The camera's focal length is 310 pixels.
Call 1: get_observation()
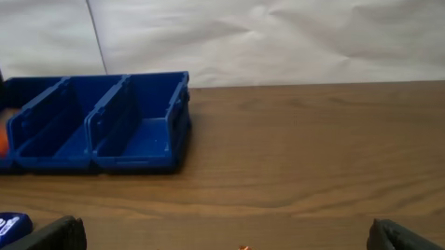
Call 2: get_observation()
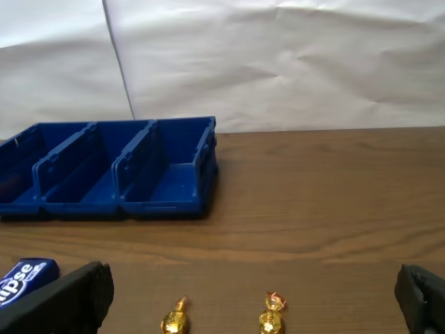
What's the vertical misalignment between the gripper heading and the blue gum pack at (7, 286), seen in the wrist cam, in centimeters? down: 14.8 centimetres
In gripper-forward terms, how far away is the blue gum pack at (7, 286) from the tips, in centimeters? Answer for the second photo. 11.5 centimetres
